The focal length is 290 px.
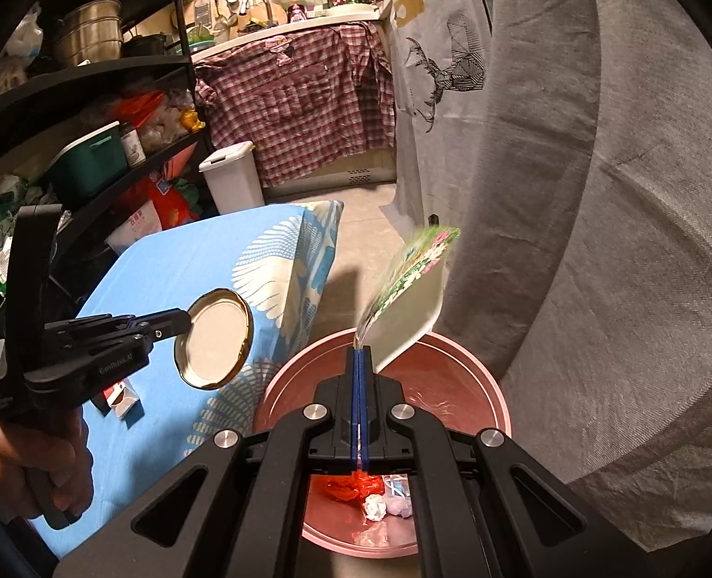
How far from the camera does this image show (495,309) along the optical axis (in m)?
0.317

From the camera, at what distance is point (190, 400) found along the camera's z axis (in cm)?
24.1

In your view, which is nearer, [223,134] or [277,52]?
[277,52]

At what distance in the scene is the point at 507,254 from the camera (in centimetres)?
27.0

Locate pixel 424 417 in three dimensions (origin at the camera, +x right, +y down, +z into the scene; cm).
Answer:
(2.0, 3.7, 7.5)

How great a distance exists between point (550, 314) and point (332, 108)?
1.131m

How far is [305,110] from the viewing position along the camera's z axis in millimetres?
1011

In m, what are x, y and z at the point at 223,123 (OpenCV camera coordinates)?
(-0.585, -0.728, 1.007)

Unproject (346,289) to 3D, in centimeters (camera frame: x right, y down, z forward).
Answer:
(-2.6, 0.0, 81.8)

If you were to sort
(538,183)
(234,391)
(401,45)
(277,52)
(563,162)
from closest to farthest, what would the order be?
(563,162)
(538,183)
(234,391)
(401,45)
(277,52)

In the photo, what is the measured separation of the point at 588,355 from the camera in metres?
0.172

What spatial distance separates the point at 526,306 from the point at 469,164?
230 mm

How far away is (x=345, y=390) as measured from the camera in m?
0.092

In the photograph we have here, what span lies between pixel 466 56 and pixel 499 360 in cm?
41.3

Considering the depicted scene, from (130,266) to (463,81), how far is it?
2.260 ft

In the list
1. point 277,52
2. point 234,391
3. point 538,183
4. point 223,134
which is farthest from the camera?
point 223,134

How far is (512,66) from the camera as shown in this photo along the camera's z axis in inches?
6.51

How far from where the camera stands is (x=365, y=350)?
117 millimetres

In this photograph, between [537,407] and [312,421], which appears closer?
[312,421]

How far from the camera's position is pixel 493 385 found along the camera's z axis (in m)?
0.253

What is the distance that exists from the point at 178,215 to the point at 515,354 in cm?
111.3

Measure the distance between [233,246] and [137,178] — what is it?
521 mm
